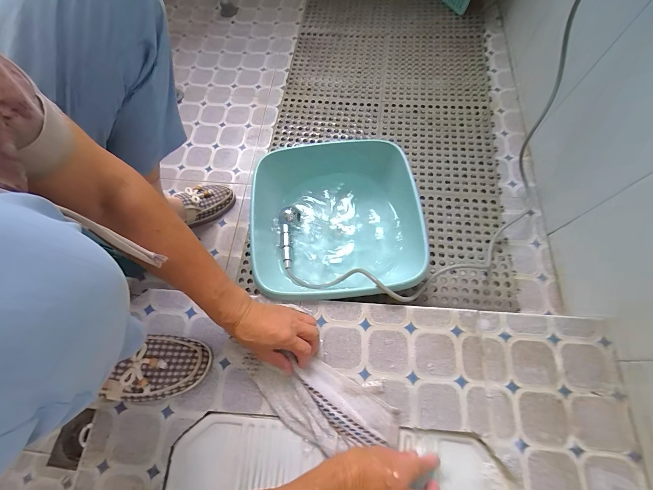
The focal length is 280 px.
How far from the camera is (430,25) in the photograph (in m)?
0.977

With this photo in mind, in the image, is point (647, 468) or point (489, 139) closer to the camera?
point (647, 468)

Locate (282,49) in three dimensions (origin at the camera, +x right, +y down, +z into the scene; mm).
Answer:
(-149, -655, 936)

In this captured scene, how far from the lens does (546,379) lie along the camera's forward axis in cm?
43.7

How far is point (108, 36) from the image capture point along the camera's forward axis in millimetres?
348

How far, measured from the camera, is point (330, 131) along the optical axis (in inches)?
29.89

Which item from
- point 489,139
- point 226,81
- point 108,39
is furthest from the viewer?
point 226,81

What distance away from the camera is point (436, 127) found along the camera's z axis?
0.757 metres

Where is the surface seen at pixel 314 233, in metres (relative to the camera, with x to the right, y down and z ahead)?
(-0.025, -0.025, 0.607)

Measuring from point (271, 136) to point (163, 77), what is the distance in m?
0.363

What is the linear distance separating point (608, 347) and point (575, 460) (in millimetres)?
182

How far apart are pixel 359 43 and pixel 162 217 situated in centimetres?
96.3

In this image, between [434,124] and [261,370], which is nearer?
[261,370]

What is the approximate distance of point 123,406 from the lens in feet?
1.424

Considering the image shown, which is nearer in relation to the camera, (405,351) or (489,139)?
(405,351)

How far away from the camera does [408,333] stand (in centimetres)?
46.4

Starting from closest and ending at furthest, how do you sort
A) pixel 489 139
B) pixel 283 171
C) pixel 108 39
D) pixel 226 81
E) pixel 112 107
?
pixel 108 39 → pixel 112 107 → pixel 283 171 → pixel 489 139 → pixel 226 81

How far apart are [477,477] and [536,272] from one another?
15.78 inches

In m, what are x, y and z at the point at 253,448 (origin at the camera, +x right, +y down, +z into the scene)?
(-0.109, 0.303, 0.417)

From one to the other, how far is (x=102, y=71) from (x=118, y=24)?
64mm

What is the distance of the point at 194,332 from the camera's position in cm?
47.2

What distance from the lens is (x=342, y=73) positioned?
2.865 ft
